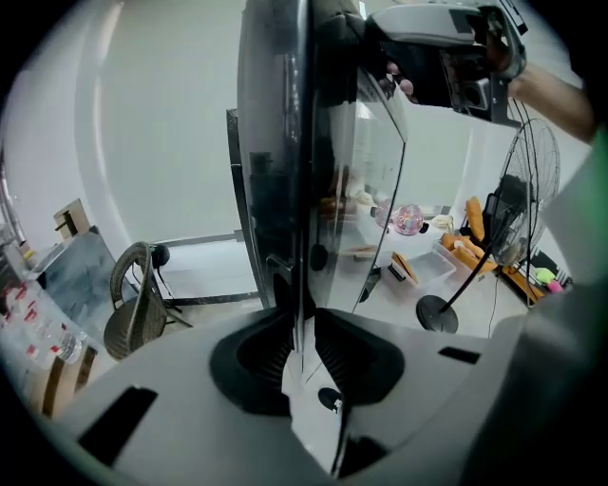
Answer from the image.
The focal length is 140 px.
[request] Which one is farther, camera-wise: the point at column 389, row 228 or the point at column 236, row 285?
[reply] point at column 389, row 228
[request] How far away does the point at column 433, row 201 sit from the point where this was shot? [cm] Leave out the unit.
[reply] 123.8
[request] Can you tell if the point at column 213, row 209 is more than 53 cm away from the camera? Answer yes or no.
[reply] yes
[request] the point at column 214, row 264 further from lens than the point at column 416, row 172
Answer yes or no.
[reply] no
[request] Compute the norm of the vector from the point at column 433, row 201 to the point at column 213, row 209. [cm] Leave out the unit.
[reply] 205.4
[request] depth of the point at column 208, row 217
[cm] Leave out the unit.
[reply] 83.7
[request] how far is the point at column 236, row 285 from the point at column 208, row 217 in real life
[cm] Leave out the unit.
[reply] 48.8
